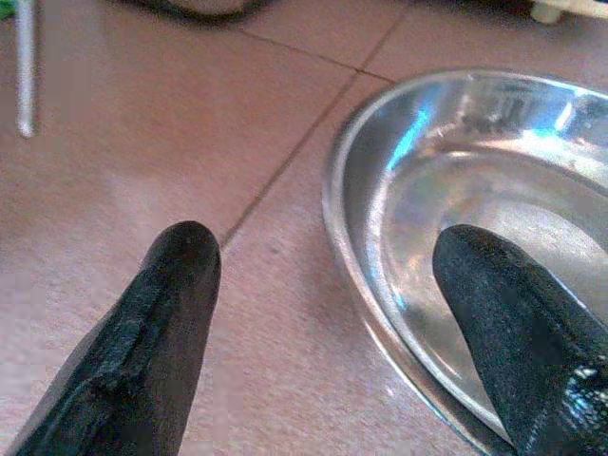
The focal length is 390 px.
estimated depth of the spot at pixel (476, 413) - 97 millimetres.
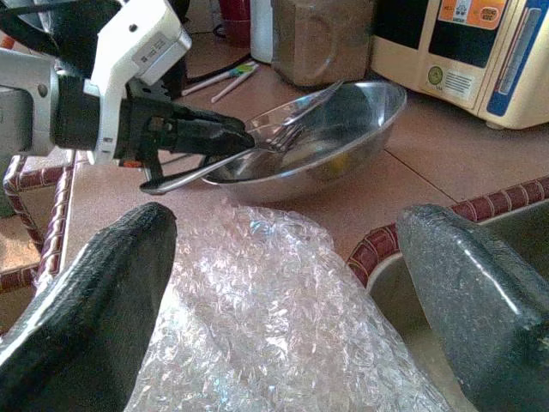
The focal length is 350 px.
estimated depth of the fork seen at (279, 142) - 316 millimetres.
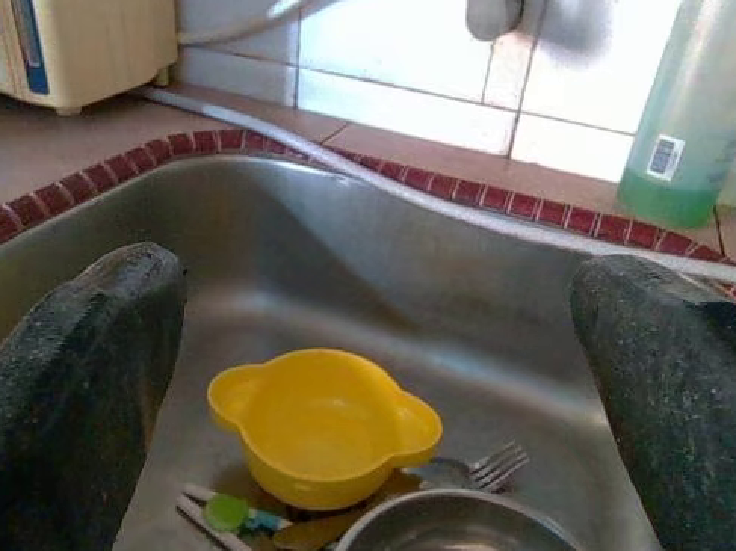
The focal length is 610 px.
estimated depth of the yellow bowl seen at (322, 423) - 403 millimetres.
